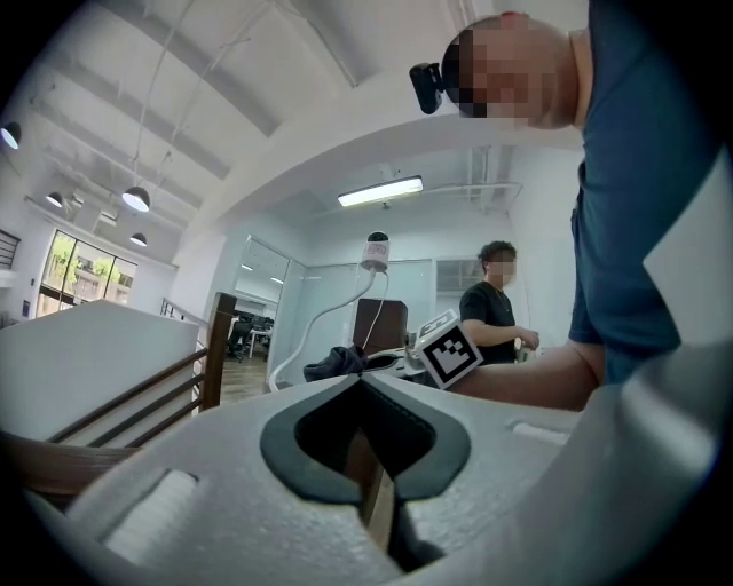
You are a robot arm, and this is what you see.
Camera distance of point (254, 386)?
96.4 inches
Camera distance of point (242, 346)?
147.9 inches
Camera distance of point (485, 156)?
59.9 inches
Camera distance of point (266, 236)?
102.2 inches
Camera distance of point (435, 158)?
75.9 inches
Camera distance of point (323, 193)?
112.2 inches
